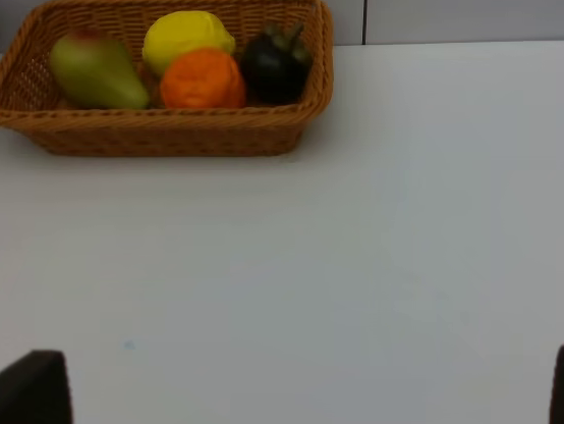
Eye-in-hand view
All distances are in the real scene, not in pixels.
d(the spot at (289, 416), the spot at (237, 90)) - 282mm
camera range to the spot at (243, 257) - 470mm
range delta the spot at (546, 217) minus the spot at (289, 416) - 102mm
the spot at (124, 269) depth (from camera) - 468mm
